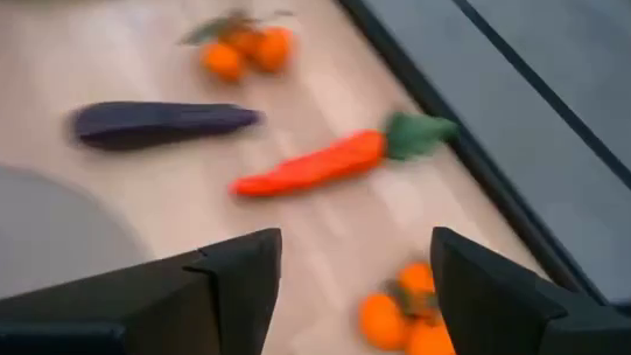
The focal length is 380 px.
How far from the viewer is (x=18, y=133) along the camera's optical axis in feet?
1.105

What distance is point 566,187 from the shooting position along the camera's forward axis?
127.4 centimetres

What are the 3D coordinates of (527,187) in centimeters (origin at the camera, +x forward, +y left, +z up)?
(124.6, -69.8, -3.3)

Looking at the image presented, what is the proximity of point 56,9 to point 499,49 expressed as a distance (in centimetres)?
154.9

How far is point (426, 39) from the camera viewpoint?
57.56 inches

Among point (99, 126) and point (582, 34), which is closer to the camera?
point (99, 126)

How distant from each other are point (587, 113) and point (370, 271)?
1518 mm

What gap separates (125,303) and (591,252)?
146.0 cm

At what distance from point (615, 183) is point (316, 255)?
1431 millimetres

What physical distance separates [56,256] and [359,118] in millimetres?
303

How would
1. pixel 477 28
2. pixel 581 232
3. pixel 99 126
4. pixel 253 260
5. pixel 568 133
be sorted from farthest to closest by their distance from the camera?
1. pixel 477 28
2. pixel 568 133
3. pixel 581 232
4. pixel 99 126
5. pixel 253 260

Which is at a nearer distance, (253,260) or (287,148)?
(253,260)

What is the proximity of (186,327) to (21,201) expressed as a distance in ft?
1.124

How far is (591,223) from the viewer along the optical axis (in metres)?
1.227

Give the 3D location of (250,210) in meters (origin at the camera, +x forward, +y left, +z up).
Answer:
(0.341, 0.059, -0.030)

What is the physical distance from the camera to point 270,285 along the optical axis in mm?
100

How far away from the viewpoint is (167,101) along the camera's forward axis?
1.233 ft

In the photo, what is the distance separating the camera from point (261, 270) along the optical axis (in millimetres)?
94

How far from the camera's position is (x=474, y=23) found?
1564 mm

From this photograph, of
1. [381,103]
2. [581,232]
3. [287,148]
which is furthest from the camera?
[581,232]

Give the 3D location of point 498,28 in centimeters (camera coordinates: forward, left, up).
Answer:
(157.0, -75.1, 60.9)

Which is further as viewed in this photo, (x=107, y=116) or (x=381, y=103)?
(x=381, y=103)

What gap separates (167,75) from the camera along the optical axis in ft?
1.276
